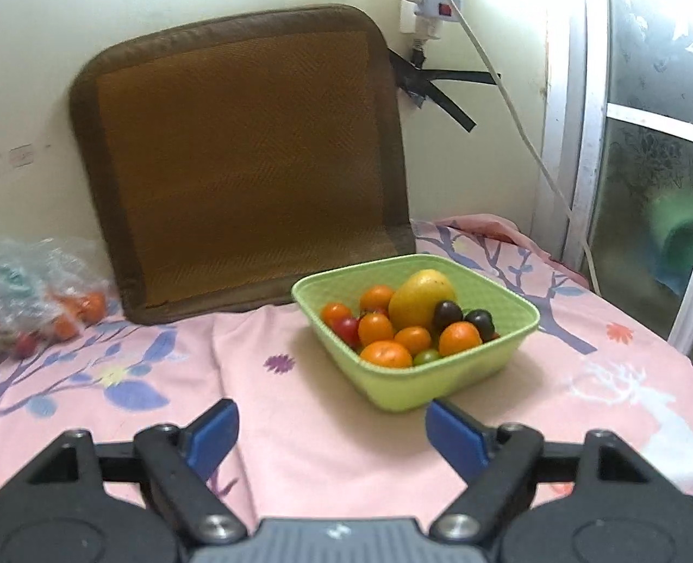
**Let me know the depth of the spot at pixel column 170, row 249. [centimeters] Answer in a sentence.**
The spot at pixel column 170, row 249 sits about 45.5 centimeters away.

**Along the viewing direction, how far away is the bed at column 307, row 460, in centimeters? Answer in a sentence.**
That's 24.4 centimeters.

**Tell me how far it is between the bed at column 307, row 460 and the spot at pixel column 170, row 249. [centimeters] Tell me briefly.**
About 32.2 centimeters, straight-line.

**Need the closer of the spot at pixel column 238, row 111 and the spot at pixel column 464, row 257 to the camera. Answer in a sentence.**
The spot at pixel column 238, row 111 is in front.

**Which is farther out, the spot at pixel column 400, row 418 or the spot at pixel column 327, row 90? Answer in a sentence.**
The spot at pixel column 327, row 90 is the farther one.

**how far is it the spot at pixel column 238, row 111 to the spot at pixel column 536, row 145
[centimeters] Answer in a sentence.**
It's about 46.7 centimeters.

